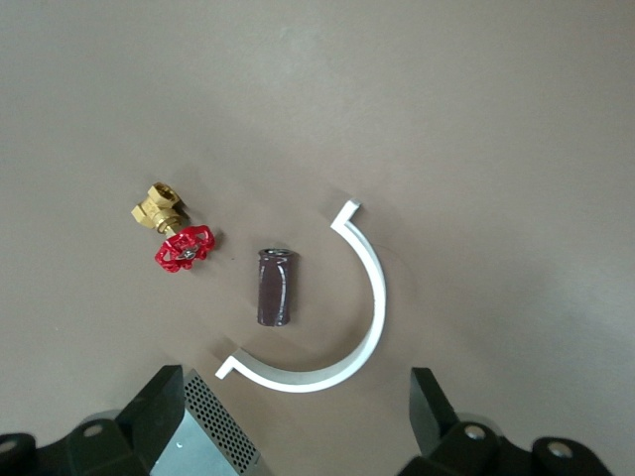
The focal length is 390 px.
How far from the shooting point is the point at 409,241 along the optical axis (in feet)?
1.03

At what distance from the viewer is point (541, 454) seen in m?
0.09

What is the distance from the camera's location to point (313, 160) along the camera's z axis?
0.32m

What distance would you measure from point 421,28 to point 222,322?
29.8cm

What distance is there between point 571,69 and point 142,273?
0.39 m

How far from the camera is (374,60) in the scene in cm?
29.6

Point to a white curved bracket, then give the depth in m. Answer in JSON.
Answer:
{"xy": [361, 354], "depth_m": 0.314}

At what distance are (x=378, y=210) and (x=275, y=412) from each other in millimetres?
214

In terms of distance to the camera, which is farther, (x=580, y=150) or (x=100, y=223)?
(x=100, y=223)

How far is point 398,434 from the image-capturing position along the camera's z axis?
13.53 inches

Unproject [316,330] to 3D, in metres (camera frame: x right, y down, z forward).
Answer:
(-0.004, 0.079, 0.343)

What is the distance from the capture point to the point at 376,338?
31.0 centimetres

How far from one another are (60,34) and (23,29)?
3.7 centimetres

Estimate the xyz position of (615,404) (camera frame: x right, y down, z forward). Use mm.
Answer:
(235, 129, 304)

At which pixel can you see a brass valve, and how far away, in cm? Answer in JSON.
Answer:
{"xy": [172, 230], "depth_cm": 32.5}

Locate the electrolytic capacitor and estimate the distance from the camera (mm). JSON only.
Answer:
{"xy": [276, 286], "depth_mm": 317}

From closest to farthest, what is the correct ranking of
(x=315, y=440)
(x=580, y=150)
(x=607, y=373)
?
(x=580, y=150) < (x=607, y=373) < (x=315, y=440)

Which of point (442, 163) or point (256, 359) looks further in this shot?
point (256, 359)

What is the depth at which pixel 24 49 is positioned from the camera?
35.1cm

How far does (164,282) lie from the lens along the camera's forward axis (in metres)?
0.36
